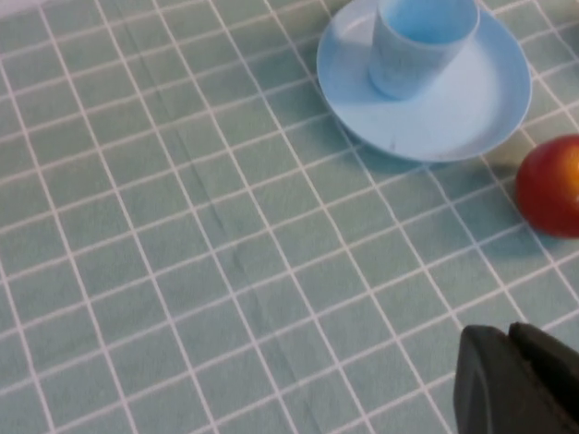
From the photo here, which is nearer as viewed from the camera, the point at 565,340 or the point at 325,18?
the point at 565,340

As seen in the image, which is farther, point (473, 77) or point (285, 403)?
point (473, 77)

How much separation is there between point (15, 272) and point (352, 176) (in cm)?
25.5

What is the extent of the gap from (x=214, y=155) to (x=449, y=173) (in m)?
0.187

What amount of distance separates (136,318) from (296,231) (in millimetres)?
130

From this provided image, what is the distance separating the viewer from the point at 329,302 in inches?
15.84

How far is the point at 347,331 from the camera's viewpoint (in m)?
0.395

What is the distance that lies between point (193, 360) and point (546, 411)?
12.75 inches

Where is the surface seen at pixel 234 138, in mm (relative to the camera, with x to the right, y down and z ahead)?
(-44, -62, 449)

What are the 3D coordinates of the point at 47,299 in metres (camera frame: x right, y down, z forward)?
(-0.166, 0.057, 0.389)

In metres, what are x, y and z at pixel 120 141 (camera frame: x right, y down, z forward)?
(-0.131, -0.058, 0.439)

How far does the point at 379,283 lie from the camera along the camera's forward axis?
1.346 feet

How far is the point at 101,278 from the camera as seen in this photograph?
1.304ft

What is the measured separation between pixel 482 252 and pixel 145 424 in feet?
0.880

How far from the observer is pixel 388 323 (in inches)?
15.73

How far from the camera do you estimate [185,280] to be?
0.401m

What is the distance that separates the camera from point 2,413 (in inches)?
14.16

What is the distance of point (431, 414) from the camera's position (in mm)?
378

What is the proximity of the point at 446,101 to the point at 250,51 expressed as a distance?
0.171 meters

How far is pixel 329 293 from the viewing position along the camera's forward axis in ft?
1.329

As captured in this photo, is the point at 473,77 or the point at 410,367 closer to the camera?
the point at 410,367
